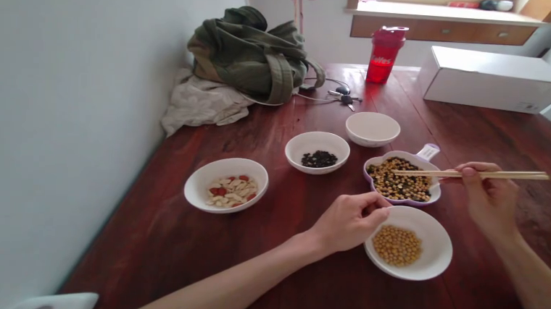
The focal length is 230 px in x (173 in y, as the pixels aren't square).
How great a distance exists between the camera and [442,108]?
55.0 centimetres

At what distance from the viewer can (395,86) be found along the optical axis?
0.66m

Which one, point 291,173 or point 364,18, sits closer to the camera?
point 291,173

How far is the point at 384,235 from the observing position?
330 mm

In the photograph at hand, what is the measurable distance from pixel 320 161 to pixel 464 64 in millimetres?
544

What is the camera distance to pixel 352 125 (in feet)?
1.52

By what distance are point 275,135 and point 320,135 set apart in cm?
13.6

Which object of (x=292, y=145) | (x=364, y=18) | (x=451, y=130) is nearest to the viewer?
(x=292, y=145)

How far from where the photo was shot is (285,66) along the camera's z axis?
0.55 meters

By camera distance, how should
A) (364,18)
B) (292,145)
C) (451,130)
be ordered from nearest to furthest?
(292,145) < (451,130) < (364,18)

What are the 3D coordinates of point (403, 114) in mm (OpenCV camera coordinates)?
(343, -145, 552)

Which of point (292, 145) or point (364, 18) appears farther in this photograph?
point (364, 18)

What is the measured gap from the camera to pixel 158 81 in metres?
0.56

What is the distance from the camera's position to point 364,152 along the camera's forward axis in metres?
0.47

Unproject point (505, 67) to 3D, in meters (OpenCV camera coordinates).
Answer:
(0.631, -0.325, 0.486)

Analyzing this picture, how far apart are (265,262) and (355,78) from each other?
714 mm

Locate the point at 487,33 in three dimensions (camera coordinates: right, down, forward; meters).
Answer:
(1.720, -1.339, 1.458)

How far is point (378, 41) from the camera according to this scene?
1.877 feet

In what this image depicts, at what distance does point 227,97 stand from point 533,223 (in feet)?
2.29

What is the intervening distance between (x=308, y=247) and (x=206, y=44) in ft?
1.95

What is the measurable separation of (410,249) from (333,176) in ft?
0.66

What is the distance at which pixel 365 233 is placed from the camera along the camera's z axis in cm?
28.3
